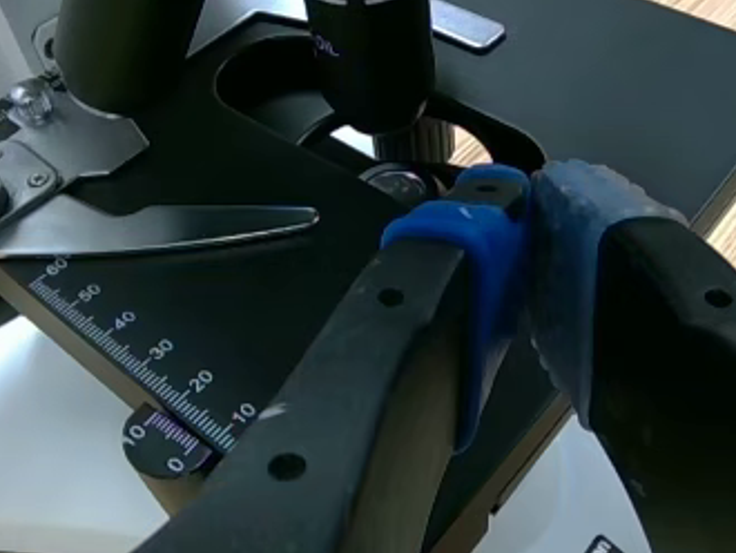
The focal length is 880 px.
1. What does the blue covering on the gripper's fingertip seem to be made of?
It seems to be made of soft rubber or silicone.
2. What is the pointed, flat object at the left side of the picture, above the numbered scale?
A shiny metal clip arm
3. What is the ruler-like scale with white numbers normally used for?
It is used for reading off a position or measurement.
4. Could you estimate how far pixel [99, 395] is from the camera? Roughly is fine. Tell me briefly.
29 cm or so.
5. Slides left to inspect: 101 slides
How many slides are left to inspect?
There are 101 slides left to inspect.
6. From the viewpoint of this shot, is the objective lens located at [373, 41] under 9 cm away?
No
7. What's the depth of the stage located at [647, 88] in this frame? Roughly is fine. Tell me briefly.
Around 17 cm.
